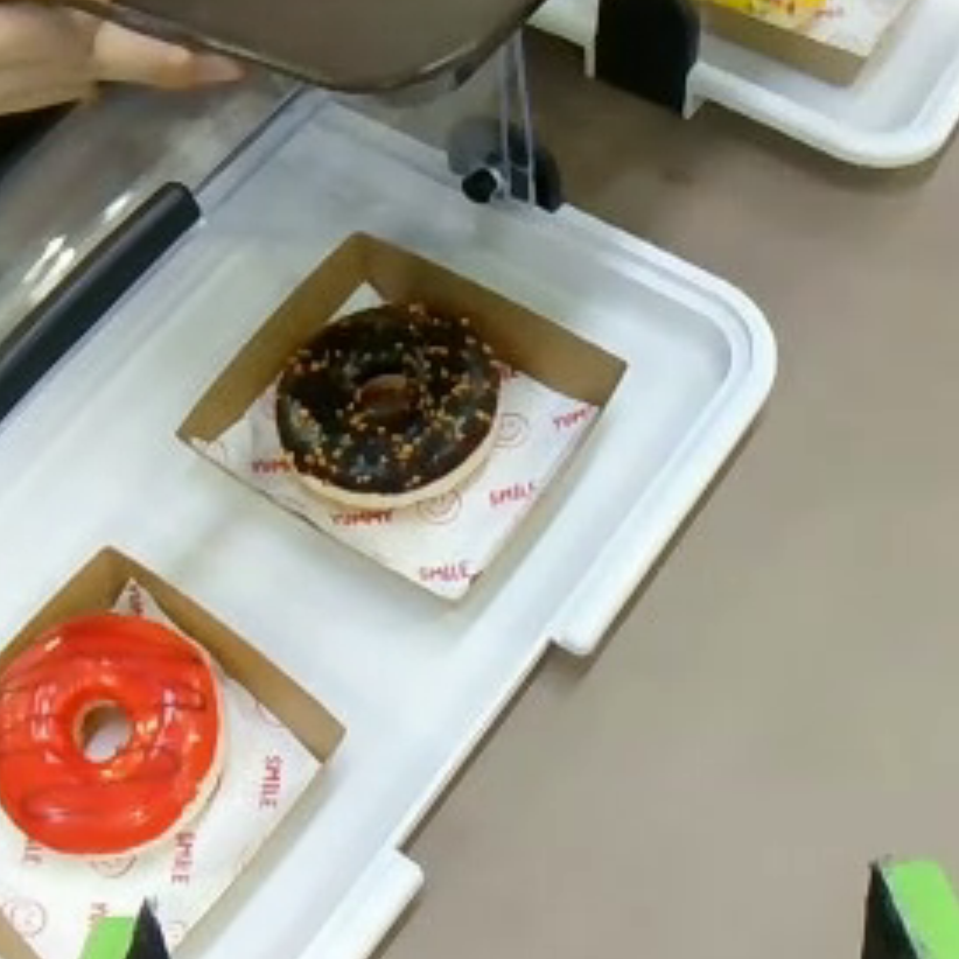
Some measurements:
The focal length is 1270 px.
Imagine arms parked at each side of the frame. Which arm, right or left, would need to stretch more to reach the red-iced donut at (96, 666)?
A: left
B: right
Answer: B
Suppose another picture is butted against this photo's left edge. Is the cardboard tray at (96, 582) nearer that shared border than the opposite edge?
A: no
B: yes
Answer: B
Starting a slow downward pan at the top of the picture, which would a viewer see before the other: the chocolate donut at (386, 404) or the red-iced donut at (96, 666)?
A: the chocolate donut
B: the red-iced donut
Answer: A
